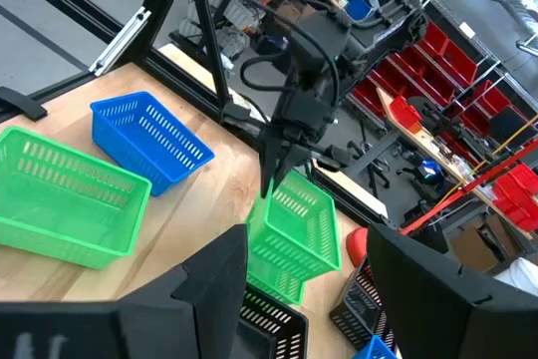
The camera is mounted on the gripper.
**What move in the plane at right angles to the fingers makes the tool tip face the black basket near <271, 335> head-on in inches?**
left by 0.7 and down by 10.9

**How far past the fingertips, in the pointing direction, is the green basket near <50, 202> in inches?**
8.9

**Figure out whether the green basket near <50, 202> lies left or right of the hand.**
left

**Tell me how much farther the gripper must advance to line up with the black basket near <271, 335>. Give it in inches.**
8.7

